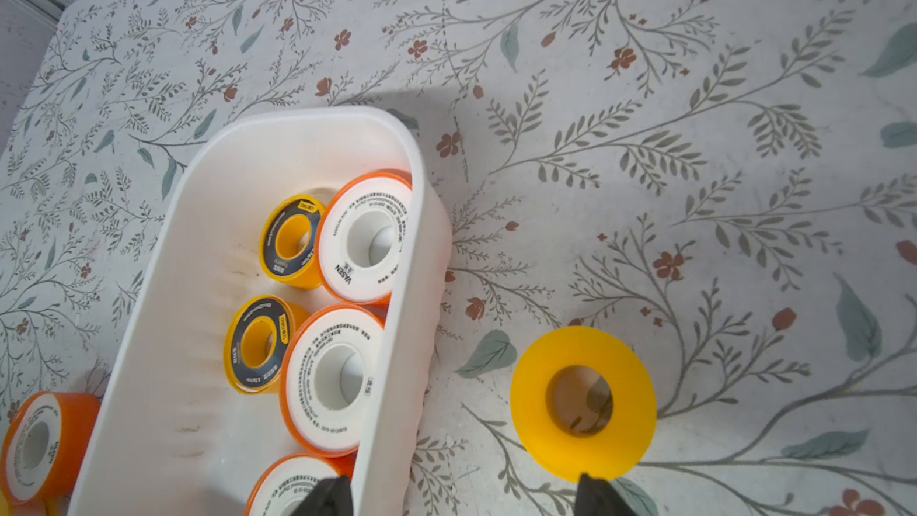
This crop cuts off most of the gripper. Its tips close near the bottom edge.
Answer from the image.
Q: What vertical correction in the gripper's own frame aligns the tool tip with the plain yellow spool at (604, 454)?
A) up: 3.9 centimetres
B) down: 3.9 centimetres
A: B)
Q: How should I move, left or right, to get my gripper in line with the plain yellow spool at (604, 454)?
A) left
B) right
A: B)
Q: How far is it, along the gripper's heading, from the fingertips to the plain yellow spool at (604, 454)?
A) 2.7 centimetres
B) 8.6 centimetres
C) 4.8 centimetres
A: C)
